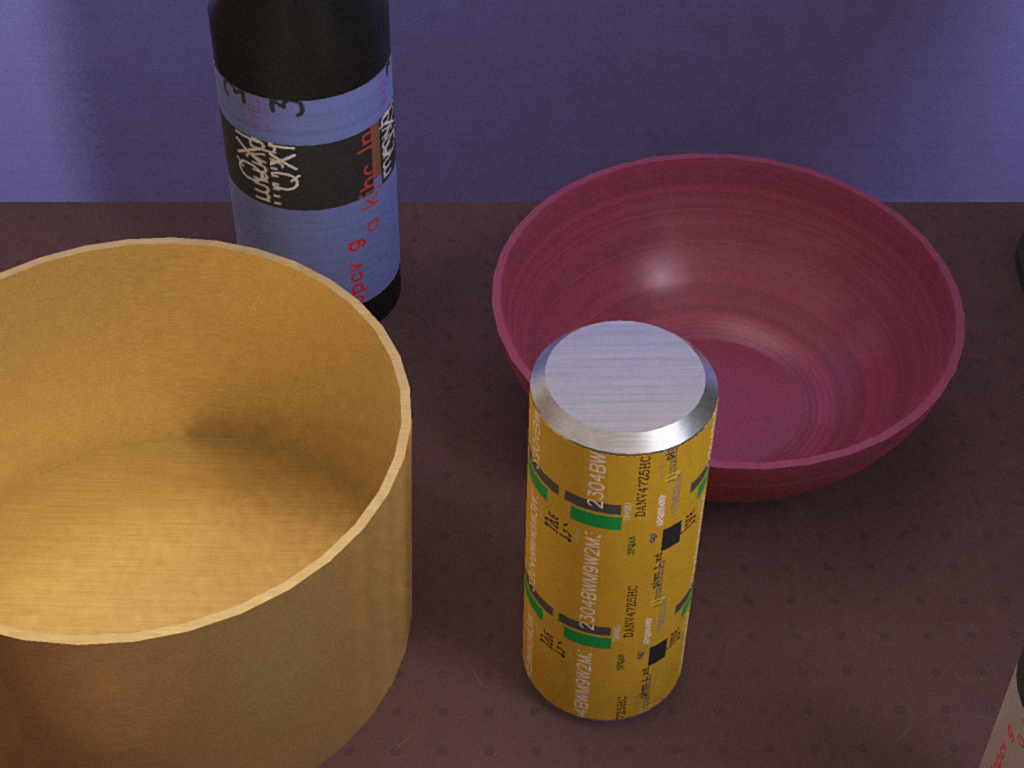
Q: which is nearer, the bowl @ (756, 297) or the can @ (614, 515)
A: The can sits closer.
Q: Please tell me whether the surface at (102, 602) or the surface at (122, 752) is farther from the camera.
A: Probably the surface at (102, 602).
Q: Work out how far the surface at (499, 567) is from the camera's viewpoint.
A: It's 605 mm away.
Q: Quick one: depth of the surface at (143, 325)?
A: About 605 mm from the camera.
